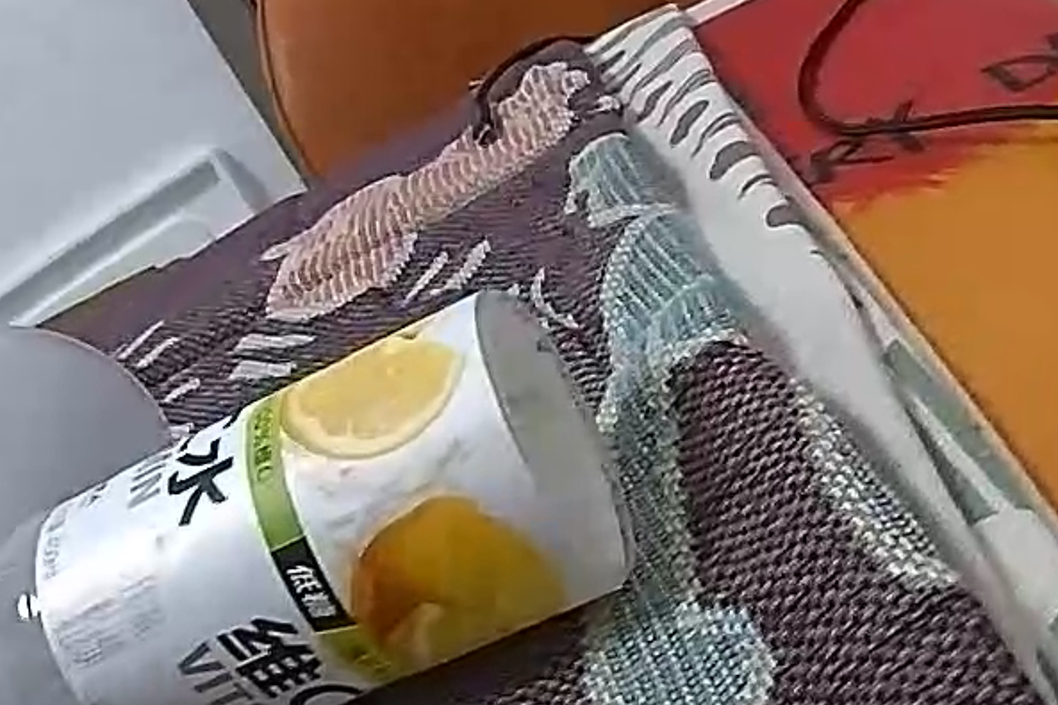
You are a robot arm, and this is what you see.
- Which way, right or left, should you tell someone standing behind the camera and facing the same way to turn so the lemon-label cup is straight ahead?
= left
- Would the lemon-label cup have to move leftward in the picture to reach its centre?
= no
